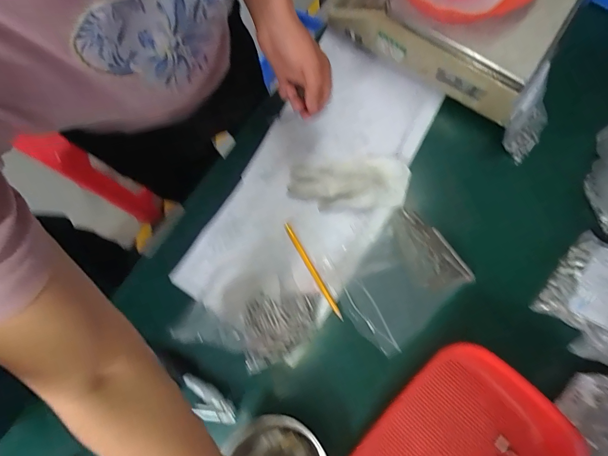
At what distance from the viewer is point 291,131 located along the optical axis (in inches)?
21.18

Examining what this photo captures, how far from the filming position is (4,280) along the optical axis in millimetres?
209

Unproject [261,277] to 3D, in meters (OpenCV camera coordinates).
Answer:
(-0.056, 0.068, 0.486)

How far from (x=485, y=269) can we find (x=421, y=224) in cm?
14.2

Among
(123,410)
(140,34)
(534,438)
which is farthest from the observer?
(534,438)

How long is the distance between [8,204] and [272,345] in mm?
334

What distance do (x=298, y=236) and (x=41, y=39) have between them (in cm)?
34.8

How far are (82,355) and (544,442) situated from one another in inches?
19.31

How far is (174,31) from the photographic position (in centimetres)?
25.9

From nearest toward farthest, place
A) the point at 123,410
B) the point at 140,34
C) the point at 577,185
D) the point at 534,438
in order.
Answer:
the point at 140,34, the point at 123,410, the point at 534,438, the point at 577,185

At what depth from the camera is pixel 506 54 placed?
1.285 feet

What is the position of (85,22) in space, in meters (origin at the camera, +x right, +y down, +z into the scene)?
(-0.117, -0.111, 0.202)

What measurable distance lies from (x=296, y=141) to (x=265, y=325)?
274mm

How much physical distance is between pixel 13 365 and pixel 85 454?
0.31 m

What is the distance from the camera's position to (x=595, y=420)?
14.96 inches

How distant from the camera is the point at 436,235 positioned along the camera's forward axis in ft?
1.54

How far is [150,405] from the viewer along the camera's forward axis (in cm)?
30.7

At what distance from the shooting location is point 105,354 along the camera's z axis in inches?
11.07

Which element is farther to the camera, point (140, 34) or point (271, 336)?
point (271, 336)

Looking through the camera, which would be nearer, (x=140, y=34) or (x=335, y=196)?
(x=140, y=34)

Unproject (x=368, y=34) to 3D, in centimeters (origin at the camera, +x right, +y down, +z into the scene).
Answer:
(9.4, -27.5, 48.2)

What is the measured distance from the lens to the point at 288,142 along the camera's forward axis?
1.749 ft
